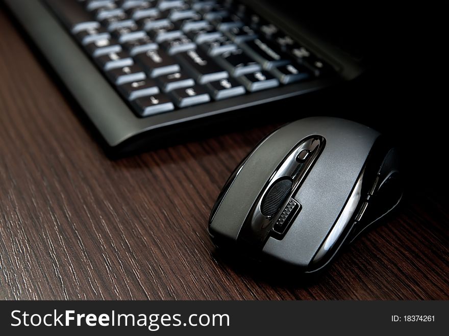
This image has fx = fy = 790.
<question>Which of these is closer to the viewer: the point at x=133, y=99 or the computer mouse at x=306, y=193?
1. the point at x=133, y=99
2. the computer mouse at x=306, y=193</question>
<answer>2</answer>
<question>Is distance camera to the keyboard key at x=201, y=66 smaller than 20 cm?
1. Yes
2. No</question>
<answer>2</answer>
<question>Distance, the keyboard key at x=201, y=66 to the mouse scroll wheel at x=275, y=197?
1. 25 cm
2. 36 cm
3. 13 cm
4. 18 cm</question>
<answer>3</answer>
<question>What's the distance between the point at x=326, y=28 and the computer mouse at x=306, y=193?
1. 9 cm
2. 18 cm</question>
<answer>2</answer>
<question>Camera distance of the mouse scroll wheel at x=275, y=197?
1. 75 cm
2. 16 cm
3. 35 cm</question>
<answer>3</answer>
